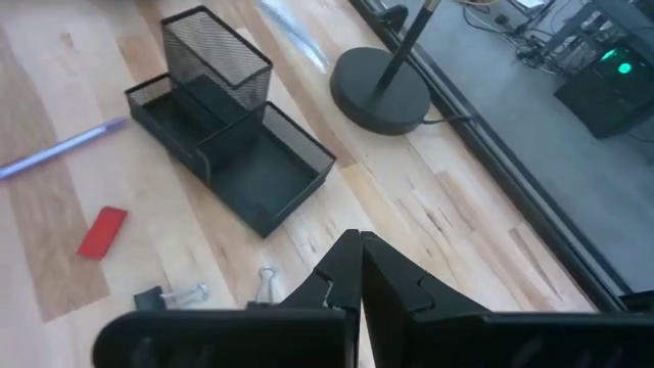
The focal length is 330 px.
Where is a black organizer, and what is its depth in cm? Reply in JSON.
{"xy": [200, 107], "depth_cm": 36.3}
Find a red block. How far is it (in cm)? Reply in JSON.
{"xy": [103, 231], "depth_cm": 29.4}
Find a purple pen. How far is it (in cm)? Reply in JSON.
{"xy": [114, 124], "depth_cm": 35.1}
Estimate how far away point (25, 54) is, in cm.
36.0
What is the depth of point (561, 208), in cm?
182.0
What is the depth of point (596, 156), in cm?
218.5
